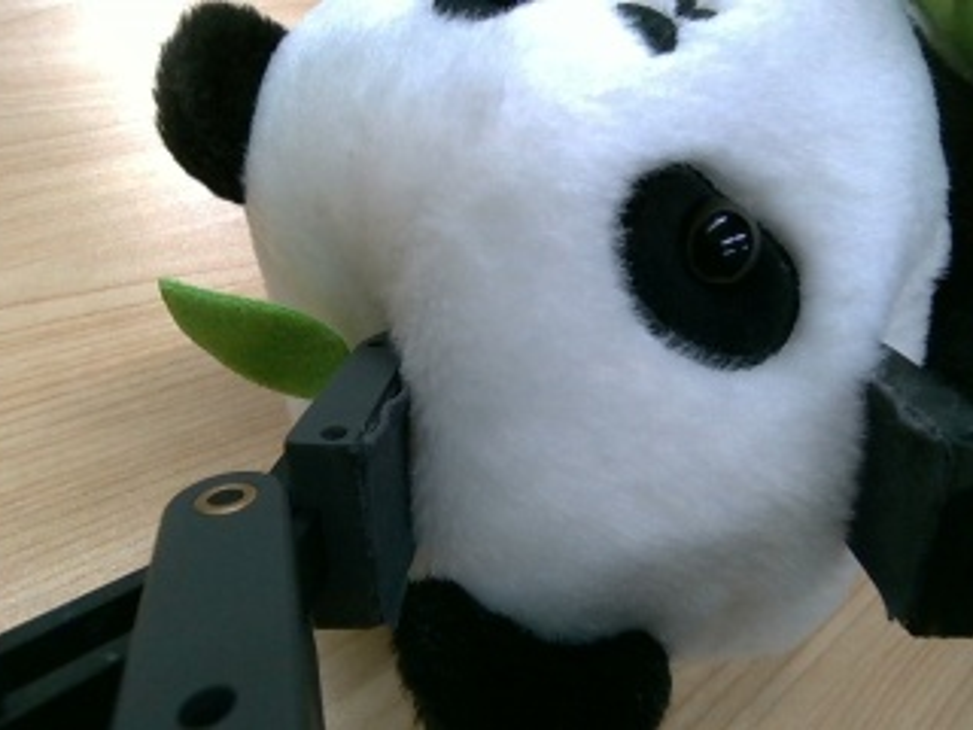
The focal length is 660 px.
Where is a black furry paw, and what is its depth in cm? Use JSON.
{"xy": [491, 676], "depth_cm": 7.8}
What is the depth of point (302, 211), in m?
0.091
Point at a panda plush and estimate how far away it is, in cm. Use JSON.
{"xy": [615, 196], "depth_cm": 7.1}
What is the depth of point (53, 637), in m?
0.061
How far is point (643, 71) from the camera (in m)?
0.071
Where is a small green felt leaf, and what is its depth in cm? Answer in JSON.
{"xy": [275, 345], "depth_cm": 10.4}
